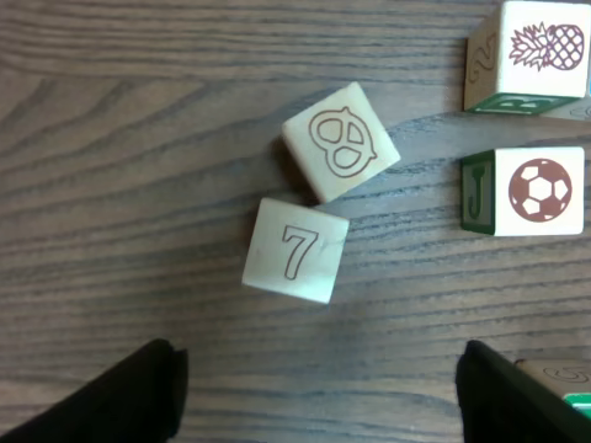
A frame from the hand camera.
(1) Which direction, left or right as seen in the image, should the pale white cube at [299, 234] be nudged to get it farther from the pineapple block at [526, 60]?
Solution: left
(2) If your gaze crosses the photo side to side and lands on the pineapple block at [526, 60] earlier than the pale white cube at [299, 234], which edge is it heading toward, left or right?
Solution: left
